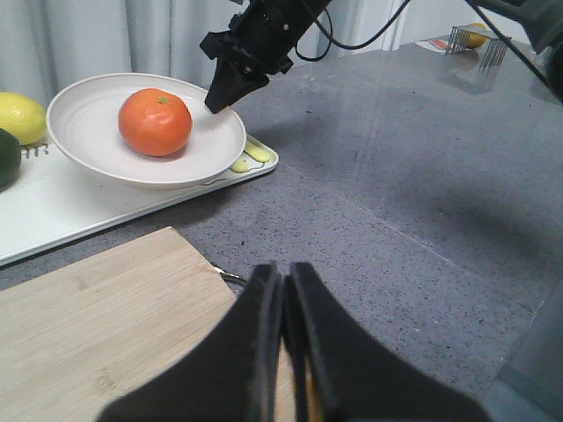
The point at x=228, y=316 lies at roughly 0.088 metres from the camera.
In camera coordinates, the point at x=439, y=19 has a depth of 1.322 metres.
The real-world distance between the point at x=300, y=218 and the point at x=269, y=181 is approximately 0.084 metres.
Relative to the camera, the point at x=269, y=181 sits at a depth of 0.551 metres.
